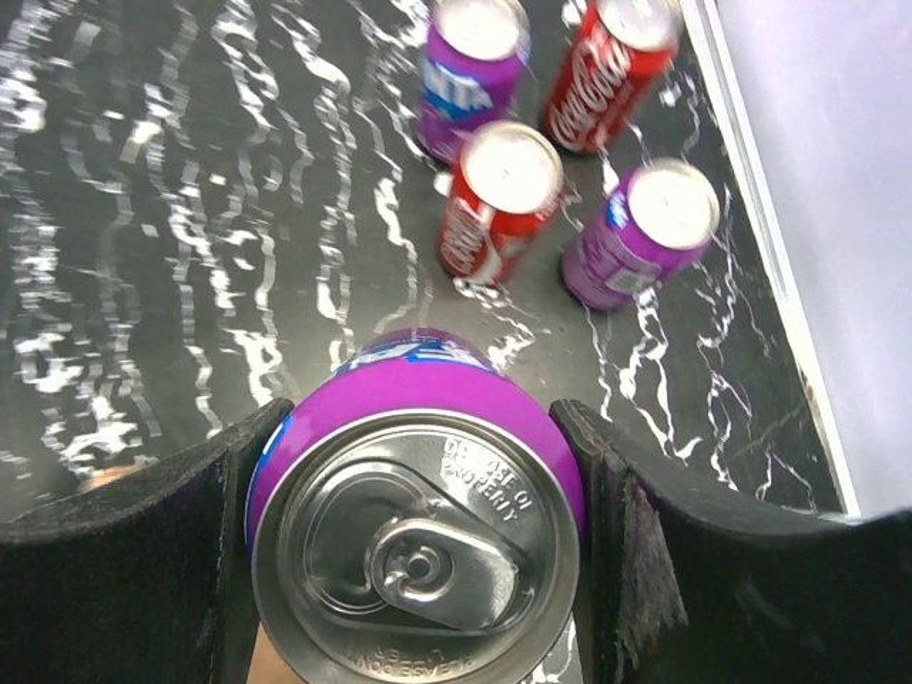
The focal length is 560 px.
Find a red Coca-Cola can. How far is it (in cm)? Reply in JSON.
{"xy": [624, 43], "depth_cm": 33.7}
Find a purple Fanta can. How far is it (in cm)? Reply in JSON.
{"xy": [476, 50], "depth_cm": 32.3}
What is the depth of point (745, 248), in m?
0.45
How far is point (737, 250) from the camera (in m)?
0.45
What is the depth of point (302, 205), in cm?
40.7
